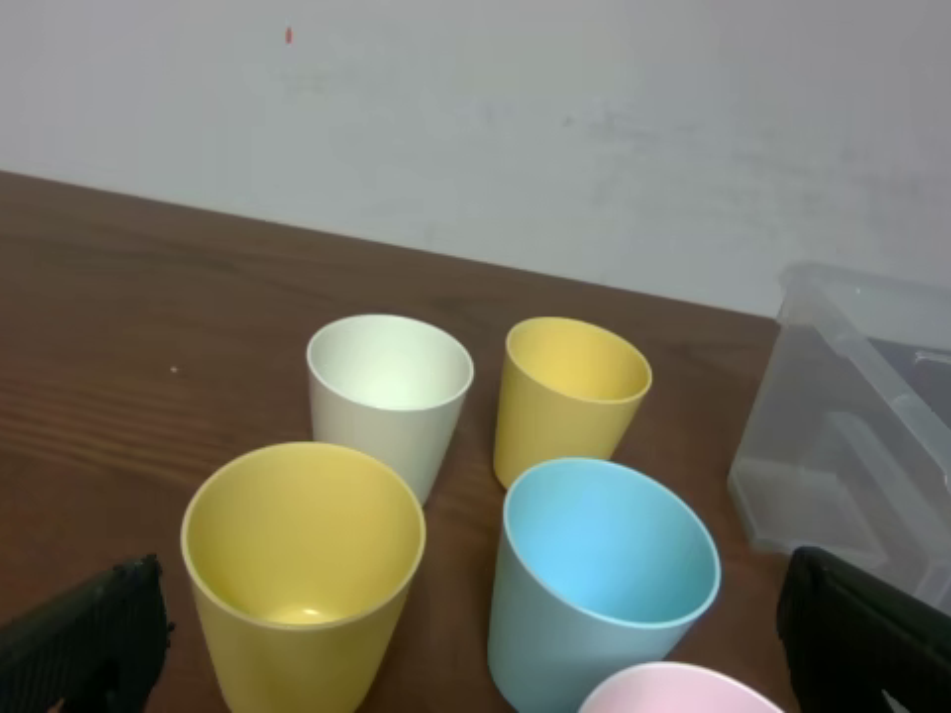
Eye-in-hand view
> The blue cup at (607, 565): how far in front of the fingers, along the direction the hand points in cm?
13.5
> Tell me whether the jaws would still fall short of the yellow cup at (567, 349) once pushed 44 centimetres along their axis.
no
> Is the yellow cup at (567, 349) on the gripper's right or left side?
right
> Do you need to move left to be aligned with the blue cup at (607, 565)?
no
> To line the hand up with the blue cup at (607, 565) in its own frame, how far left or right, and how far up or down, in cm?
right 6.3, down 12.6
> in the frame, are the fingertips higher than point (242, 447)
no
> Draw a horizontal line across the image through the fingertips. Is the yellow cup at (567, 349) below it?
no
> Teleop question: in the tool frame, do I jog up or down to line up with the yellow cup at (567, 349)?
down
